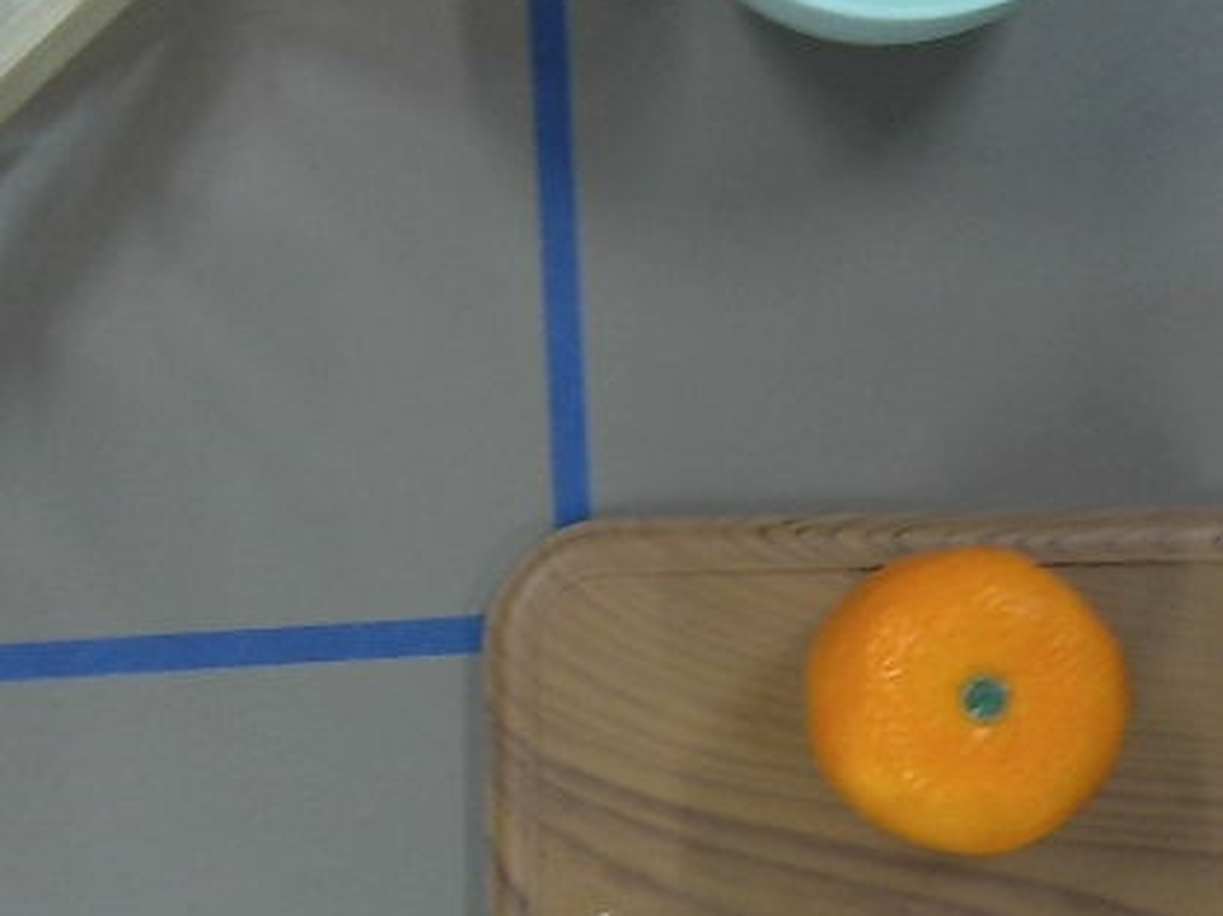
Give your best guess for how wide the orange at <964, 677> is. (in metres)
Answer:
About 0.068m
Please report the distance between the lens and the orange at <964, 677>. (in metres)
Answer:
About 0.295m
